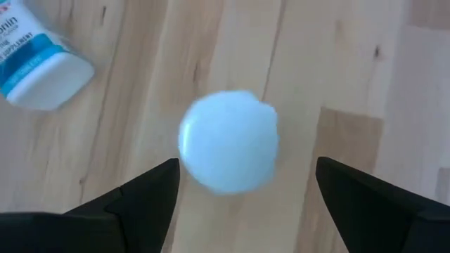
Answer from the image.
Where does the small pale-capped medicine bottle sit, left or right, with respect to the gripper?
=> left
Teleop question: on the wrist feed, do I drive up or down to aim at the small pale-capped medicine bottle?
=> up
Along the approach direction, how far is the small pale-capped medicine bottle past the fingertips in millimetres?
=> 49 mm
